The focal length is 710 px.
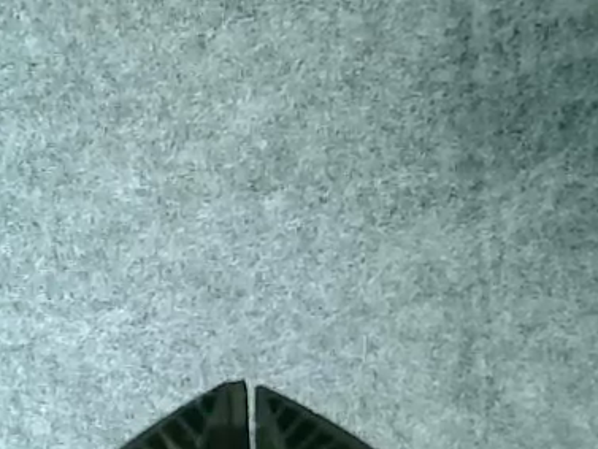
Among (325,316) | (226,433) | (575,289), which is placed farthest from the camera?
(325,316)

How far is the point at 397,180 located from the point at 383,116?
19 mm

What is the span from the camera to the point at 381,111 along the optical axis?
21.2 centimetres

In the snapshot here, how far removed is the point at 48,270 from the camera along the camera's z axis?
249 mm

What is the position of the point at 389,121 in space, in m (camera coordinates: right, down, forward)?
(0.026, -0.030, 0.212)

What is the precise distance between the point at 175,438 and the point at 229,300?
118 millimetres

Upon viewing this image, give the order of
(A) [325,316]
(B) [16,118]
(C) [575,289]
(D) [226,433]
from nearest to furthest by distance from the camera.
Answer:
(D) [226,433] < (C) [575,289] < (A) [325,316] < (B) [16,118]

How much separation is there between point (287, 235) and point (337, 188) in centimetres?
2.1

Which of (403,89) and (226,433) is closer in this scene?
(226,433)

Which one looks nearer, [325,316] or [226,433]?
[226,433]

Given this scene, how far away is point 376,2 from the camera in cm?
21.0

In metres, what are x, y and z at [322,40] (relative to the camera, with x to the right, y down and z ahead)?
(0.007, -0.054, 0.215)

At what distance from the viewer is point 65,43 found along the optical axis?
0.784 ft

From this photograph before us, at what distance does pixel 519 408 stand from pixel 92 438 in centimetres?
14.7

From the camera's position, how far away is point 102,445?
250mm

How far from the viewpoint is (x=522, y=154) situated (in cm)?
20.3

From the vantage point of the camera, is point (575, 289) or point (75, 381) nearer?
point (575, 289)

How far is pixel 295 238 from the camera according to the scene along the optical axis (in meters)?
0.222

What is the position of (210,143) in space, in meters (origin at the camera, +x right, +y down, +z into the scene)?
(-0.028, -0.025, 0.228)

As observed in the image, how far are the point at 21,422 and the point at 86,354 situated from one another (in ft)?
0.132

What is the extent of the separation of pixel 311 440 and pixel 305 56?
0.436 feet

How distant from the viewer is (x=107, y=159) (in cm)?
23.8

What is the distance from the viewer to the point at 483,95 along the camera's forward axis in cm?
20.4
